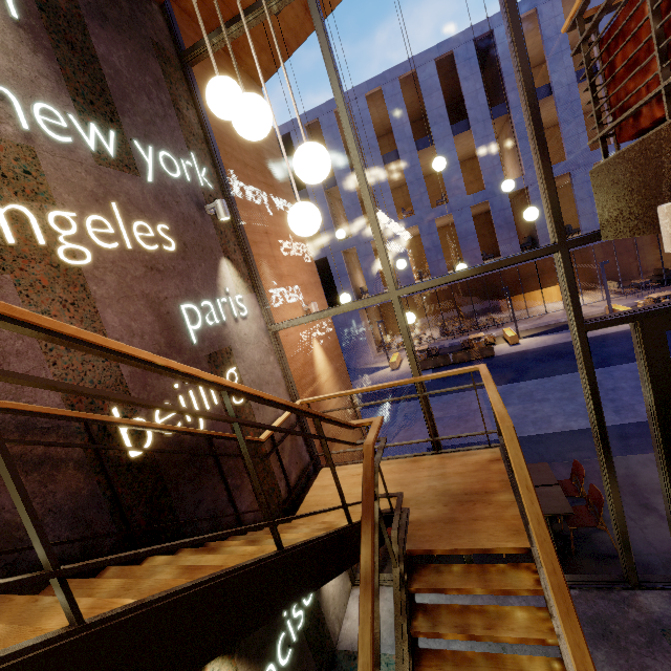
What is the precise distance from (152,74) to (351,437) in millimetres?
6849

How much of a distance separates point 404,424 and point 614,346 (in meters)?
9.14

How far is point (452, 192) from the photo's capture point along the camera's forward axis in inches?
757

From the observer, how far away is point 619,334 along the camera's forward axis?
14.4 meters

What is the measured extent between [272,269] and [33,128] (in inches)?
135

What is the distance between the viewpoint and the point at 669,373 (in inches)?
151

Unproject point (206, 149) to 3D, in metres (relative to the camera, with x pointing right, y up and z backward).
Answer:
(-1.85, 2.66, -4.80)

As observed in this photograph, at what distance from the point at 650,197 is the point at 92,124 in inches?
178

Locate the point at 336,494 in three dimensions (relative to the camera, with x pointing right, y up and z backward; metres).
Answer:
(0.01, -2.13, -4.51)

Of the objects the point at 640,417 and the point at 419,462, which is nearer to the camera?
the point at 419,462

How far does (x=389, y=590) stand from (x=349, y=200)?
20.0m

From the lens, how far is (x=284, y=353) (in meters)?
5.37

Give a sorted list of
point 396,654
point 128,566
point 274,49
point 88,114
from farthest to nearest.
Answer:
point 274,49
point 88,114
point 396,654
point 128,566

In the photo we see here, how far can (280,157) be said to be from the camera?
24.4ft

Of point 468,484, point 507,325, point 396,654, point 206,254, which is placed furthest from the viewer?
point 507,325

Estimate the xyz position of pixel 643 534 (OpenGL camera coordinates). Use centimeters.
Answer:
(469, -303, -511)

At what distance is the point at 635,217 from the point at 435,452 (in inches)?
138

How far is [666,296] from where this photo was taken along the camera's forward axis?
16.2 metres

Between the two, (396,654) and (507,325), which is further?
(507,325)

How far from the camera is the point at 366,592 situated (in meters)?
2.33

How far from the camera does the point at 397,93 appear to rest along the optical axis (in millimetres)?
19000

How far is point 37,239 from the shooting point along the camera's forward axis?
96.6 inches

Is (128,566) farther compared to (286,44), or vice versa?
(286,44)
